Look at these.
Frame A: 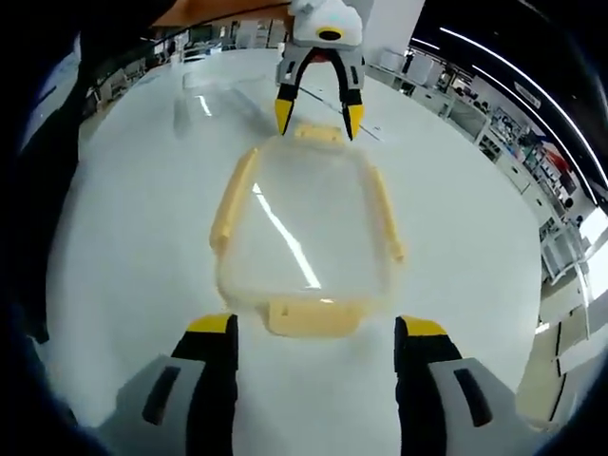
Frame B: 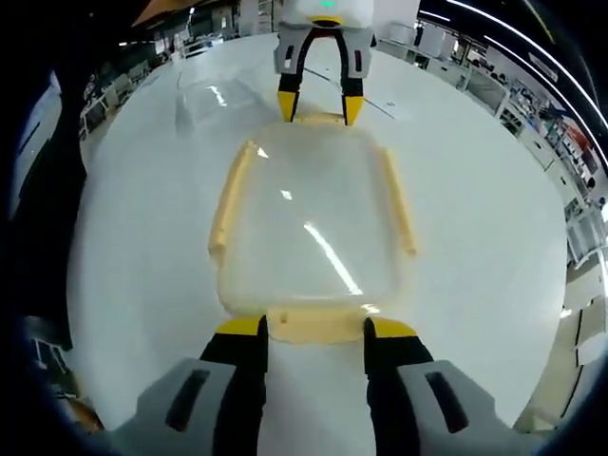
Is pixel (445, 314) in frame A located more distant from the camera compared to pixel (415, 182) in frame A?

no

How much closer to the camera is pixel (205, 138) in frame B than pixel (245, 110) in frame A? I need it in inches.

3.0 inches

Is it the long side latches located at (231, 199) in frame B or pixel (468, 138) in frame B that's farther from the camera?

pixel (468, 138) in frame B

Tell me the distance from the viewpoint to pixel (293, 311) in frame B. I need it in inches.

approx. 4.5 inches

